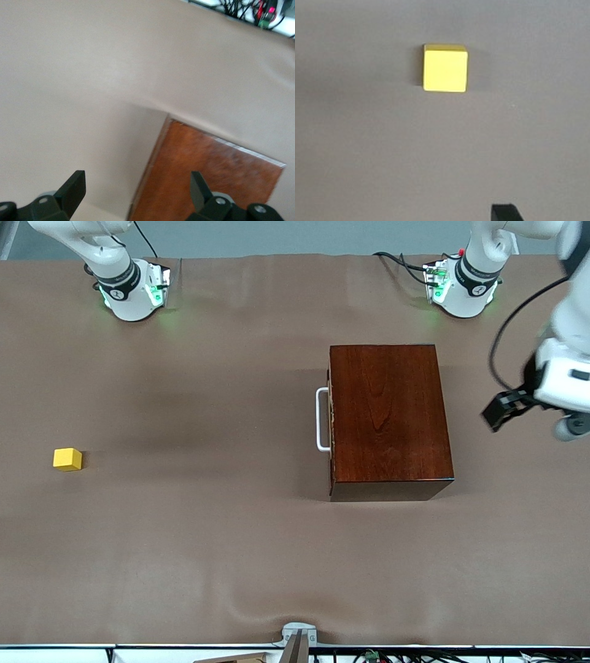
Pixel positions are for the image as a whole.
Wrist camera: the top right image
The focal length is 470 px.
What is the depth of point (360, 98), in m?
0.610
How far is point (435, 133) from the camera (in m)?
0.613
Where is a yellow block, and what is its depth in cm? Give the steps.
Pixel: (445, 69)
Opposite edges: (445, 45), (445, 92)
Apparent size = 92 - 45 = 47 px
Actual size ~ 5.6 cm
Distance from the camera = focal length * actual size / apparent size = 470 * 5.6 / 47 = 56.0 cm
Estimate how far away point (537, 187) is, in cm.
61.8
